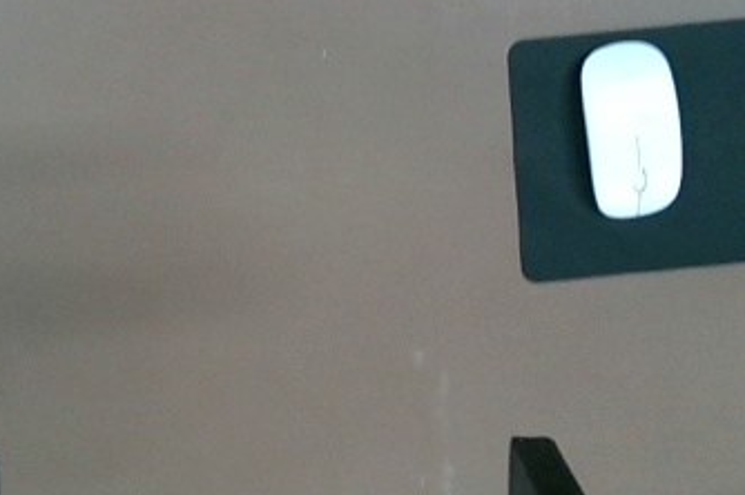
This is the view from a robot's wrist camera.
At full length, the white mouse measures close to 11.3 cm.
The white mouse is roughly 5.8 cm across.
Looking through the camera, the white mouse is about 54.1 cm away.
